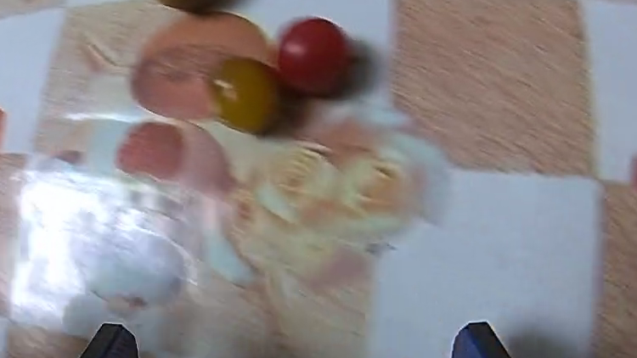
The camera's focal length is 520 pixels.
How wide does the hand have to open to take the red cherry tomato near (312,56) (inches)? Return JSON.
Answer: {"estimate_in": 0.8}
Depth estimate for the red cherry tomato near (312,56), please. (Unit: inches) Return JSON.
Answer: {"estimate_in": 5.7}
